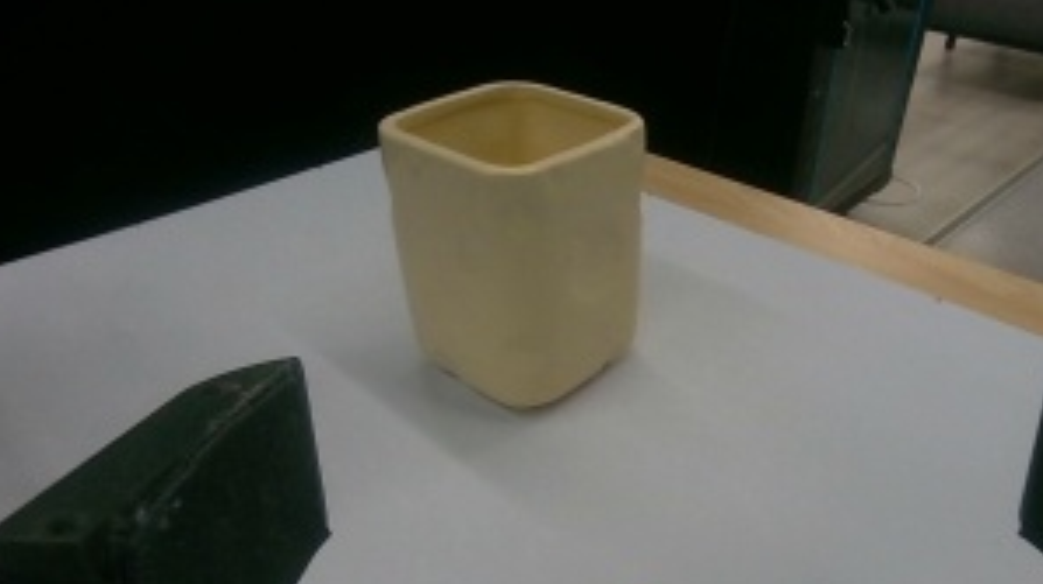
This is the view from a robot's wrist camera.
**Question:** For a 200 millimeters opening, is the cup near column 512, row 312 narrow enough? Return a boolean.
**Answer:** True

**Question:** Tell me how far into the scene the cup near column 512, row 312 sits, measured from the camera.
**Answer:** 29.3 centimeters

